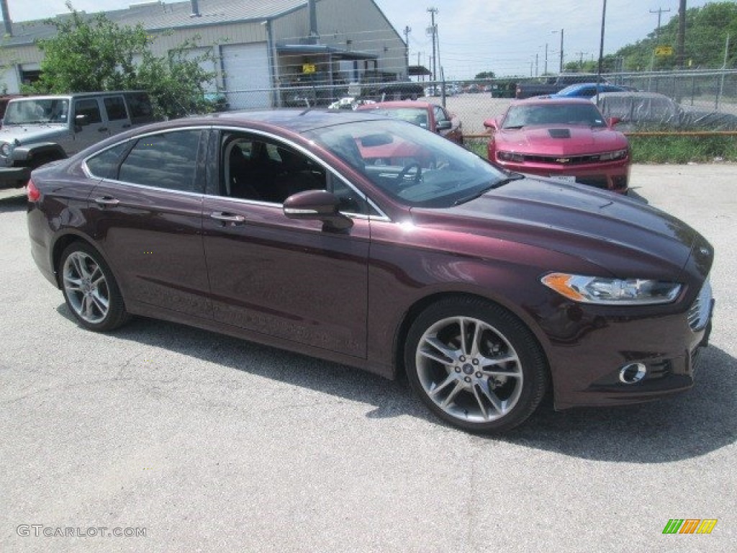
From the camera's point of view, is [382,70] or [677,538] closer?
[677,538]

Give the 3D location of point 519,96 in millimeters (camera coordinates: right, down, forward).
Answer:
(7657, -9118, 32094)

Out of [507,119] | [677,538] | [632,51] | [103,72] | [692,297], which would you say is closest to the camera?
[677,538]

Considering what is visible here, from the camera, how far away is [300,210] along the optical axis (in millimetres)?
3369

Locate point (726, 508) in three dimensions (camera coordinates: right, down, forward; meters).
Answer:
(1.48, 0.96, 2.61)

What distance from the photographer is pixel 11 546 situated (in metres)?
2.63

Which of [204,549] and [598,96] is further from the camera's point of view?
[598,96]

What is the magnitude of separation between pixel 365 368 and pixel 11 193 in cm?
1208

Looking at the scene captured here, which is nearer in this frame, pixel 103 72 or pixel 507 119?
pixel 507 119

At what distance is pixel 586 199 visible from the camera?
12.6 feet

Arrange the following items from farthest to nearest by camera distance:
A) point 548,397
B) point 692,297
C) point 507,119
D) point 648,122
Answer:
1. point 648,122
2. point 507,119
3. point 548,397
4. point 692,297

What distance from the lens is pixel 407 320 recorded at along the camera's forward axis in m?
3.36

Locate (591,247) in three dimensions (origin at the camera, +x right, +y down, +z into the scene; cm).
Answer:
(106, -14, 302)

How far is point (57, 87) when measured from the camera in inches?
646

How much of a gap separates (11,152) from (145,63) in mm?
7187

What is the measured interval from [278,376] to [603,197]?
2327 millimetres

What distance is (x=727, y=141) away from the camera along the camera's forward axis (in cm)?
1296

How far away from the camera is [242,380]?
3984mm

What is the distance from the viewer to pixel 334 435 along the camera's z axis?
333 centimetres

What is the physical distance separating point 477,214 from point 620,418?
4.32ft

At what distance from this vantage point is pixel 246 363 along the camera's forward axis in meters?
4.24

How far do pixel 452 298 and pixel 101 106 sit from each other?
1125 centimetres

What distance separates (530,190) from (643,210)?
2.17 ft
